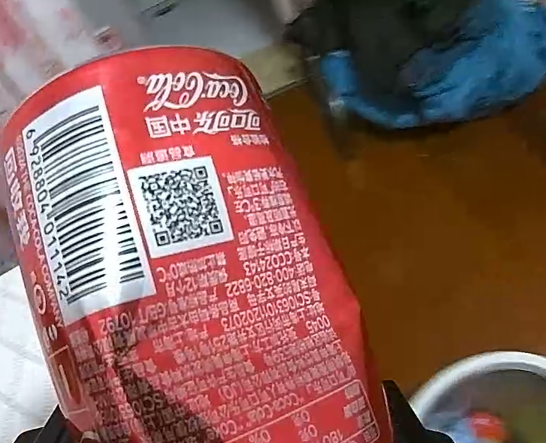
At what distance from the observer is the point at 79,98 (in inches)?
3.16

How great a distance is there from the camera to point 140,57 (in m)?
0.085

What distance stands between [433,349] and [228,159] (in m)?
0.750

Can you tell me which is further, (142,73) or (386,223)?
(386,223)

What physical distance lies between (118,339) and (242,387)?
22 mm

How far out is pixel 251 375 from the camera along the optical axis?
7.5 cm

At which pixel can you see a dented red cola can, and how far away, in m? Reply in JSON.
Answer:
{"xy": [190, 311], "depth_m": 0.075}

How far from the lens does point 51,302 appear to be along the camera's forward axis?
0.077 metres

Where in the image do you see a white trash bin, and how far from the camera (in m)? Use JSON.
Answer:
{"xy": [514, 418], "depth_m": 0.514}

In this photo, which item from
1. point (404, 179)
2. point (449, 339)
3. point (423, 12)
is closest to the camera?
point (449, 339)

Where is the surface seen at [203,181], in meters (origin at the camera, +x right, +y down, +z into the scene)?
(-0.012, -0.007, 0.082)

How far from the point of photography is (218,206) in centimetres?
8.2

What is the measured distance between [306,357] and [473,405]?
0.534 meters

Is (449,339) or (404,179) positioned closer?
(449,339)

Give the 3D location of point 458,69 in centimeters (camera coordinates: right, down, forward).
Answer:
(39.9, -33.0, 90.4)

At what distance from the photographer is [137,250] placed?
7.5 cm

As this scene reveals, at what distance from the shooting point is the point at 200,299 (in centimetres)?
7.6

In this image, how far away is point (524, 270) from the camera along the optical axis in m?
0.774
